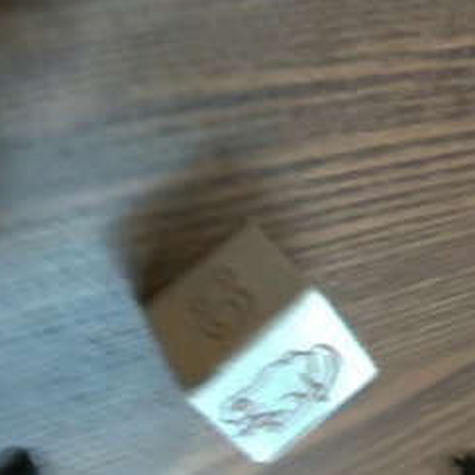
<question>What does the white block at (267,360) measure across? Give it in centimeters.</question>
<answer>3.0 centimeters</answer>
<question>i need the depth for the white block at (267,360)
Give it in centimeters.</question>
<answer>11.4 centimeters</answer>
